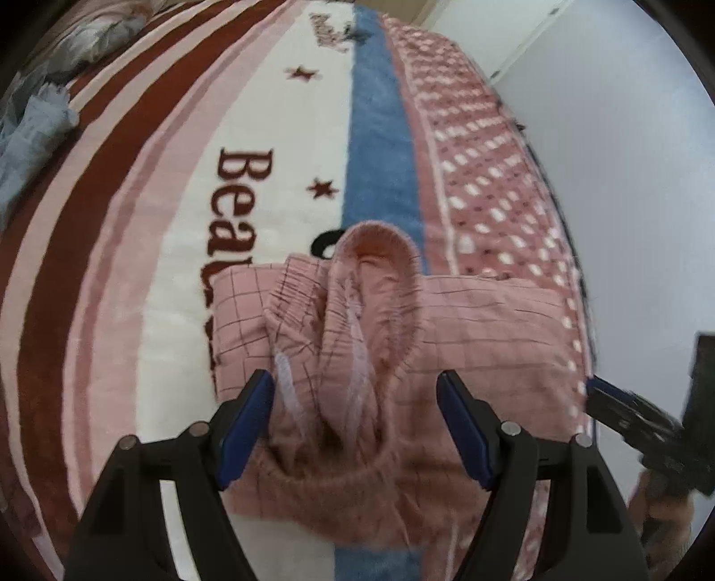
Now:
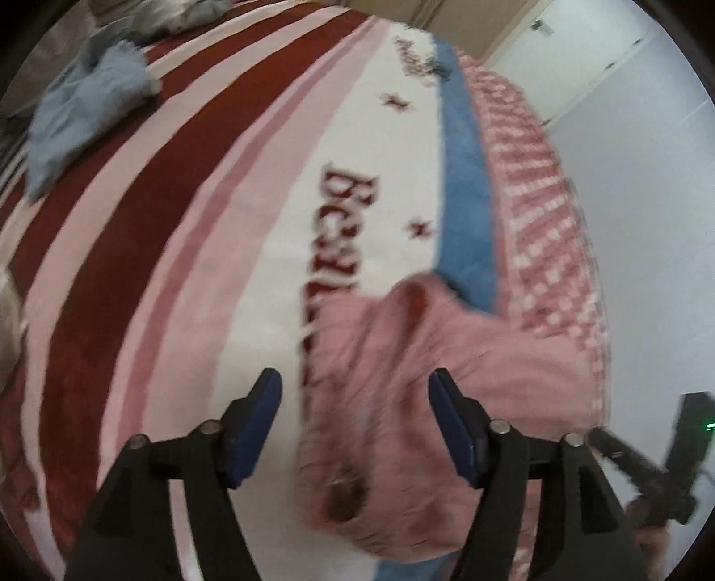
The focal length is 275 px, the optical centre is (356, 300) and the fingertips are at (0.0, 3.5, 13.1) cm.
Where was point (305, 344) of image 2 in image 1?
[208, 325]
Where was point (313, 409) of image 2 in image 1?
[218, 388]
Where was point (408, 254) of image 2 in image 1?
[308, 216]
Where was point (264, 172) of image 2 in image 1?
[164, 172]
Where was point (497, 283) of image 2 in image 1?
[424, 229]
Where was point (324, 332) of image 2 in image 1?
[217, 310]
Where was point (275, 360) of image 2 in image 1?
[186, 346]
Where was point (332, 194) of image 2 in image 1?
[227, 176]
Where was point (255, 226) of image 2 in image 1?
[157, 224]
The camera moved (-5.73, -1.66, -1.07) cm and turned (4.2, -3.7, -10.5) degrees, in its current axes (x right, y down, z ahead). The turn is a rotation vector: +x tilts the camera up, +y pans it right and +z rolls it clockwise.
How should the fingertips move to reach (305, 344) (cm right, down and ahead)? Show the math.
Same point in image 1: (208, 325)
Lens distortion: too large to triangulate
Estimated depth: about 18.1 cm
Right of the camera = (x - centre x) * depth / focal length = (305 - 356) * 18.1 / 275 = -3.4 cm
Down from the camera = (y - centre y) * depth / focal length = (344 - 300) * 18.1 / 275 = 2.9 cm
From the fingertips = (right, down, depth) - fingertips = (-3.4, 2.9, 18.1) - (0.0, 3.5, 13.1) = (-3.4, -0.6, 5.0) cm
Would the fingertips close on that exact spot? no
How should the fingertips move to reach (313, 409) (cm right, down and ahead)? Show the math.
Same point in image 1: (218, 388)
Lens distortion: too large to triangulate
Estimated depth: about 15.9 cm
Right of the camera: about -2.6 cm
Down from the camera: about 6.7 cm
From the fingertips = (right, down, depth) - fingertips = (-2.6, 6.7, 15.9) - (0.0, 3.5, 13.1) = (-2.6, 3.2, 2.8) cm
Would the fingertips close on that exact spot? no
